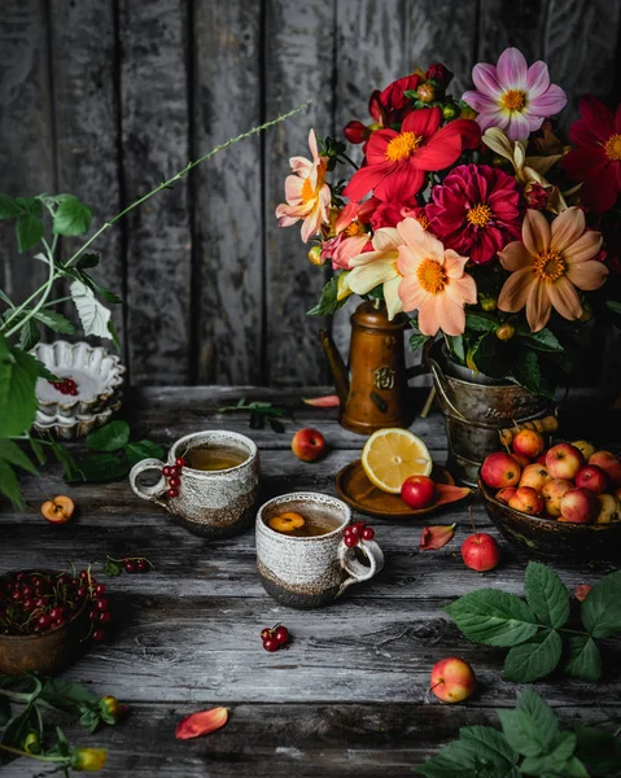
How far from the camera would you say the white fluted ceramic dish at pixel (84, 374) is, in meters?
Approximately 1.605 m.
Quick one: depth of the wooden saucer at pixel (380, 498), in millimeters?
Approximately 1397 mm.
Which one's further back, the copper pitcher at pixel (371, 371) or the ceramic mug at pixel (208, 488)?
The copper pitcher.
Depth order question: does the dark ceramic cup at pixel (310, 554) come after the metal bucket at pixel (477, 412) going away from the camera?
No.
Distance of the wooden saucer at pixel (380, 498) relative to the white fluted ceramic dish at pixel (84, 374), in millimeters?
Approximately 418 mm.
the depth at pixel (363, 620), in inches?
Approximately 47.9 in.
